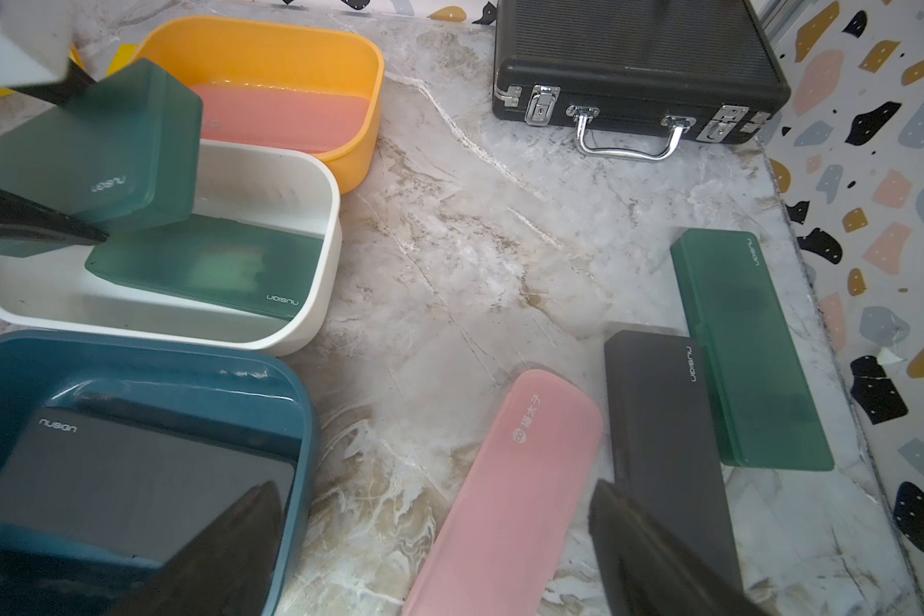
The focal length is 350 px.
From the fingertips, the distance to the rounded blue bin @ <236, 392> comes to 24.5 centimetres.
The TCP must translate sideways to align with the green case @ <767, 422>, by 25.6 centimetres to the right.
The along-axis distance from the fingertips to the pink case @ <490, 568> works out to 7.3 centimetres.
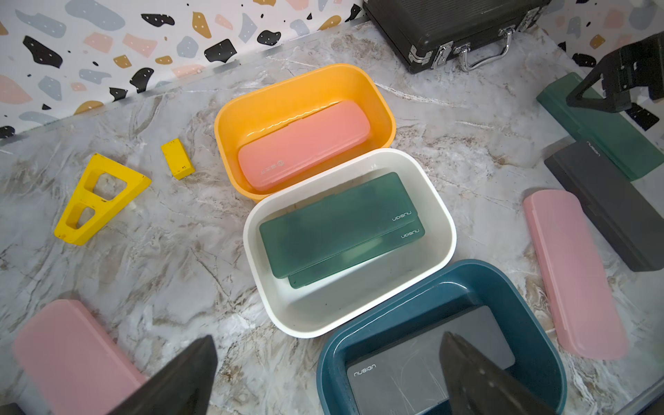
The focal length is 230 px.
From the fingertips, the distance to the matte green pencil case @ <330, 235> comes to 19.6 centimetres.
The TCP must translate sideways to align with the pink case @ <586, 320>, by 33.8 centimetres to the right.
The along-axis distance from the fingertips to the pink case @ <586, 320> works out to 15.1 centimetres.
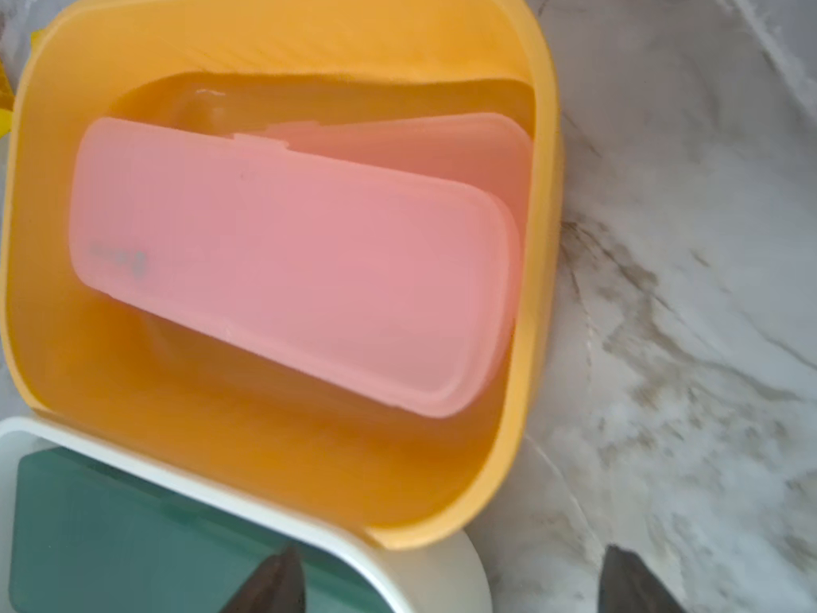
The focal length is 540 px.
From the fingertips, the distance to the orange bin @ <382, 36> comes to 16.1 centimetres.
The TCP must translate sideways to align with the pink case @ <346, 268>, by 3.8 centimetres to the left.
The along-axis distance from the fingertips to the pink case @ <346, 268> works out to 10.1 centimetres.
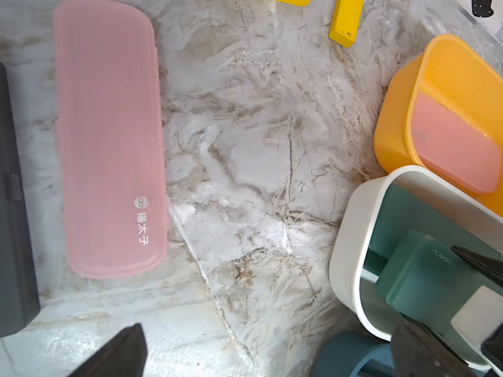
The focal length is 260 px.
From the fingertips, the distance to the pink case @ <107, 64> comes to 23.4 centimetres.
